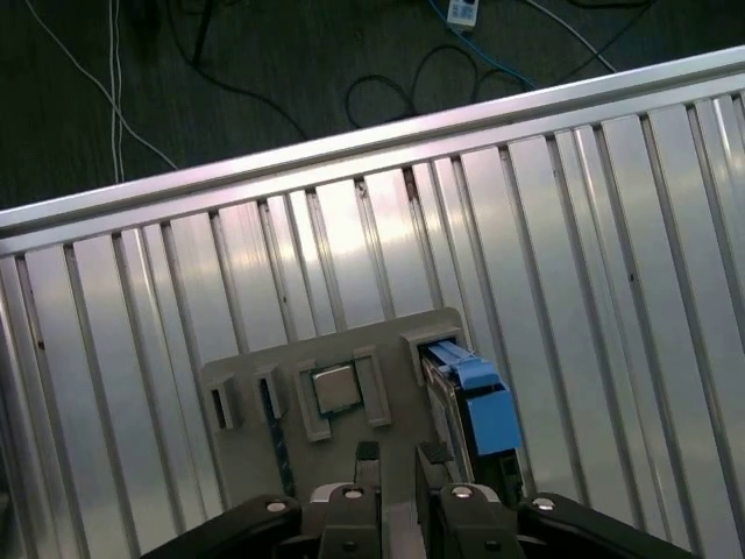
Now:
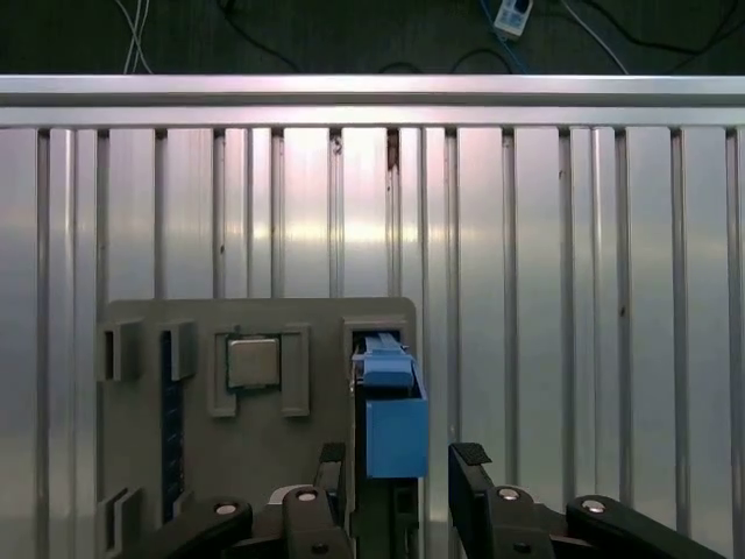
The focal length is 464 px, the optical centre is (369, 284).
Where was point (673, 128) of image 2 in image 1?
[641, 114]
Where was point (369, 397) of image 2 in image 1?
[467, 397]
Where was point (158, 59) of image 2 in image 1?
[141, 123]
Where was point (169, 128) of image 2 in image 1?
[219, 208]
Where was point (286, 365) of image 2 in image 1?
[364, 384]
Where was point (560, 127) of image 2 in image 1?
[546, 134]
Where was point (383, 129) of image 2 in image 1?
[398, 169]
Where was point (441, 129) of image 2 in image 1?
[447, 159]
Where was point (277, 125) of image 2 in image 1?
[309, 185]
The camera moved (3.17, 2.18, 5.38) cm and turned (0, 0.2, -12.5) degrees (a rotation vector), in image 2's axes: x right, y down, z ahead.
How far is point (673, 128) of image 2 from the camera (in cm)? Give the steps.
In image 1: (641, 114)
Lens distortion: small
With the camera's turn undone = (641, 114) rotated by (0, -0.2, 12.5) degrees = (669, 177)
Disparity in y = 177 − 128 = 49 px
Pixels from centre = 177 − 284 = -107 px
Depth = (focal length × move down − pixels from centre × move ahead) / disparity = (464 × 2.18 − (-107) × 5.38) / 49 = (1011.52 − (-575.66)) / 49 = 1587.18 / 49 = 32.4 cm
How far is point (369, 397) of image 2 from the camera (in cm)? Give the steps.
In image 1: (467, 397)
Lens distortion: small
With the camera's turn undone = (467, 397) rotated by (0, -0.2, 12.5) degrees = (439, 415)
Disparity in x = 439 − 369 = 70 px
Pixels from centre = 439 − 369 = 70 px
Depth = (focal length × move right − pixels from centre × move ahead) / disparity = (464 × 3.17 − 70 × 5.38) / 70 = (1470.88 − 376.6) / 70 = 1094.28 / 70 = 15.6 cm
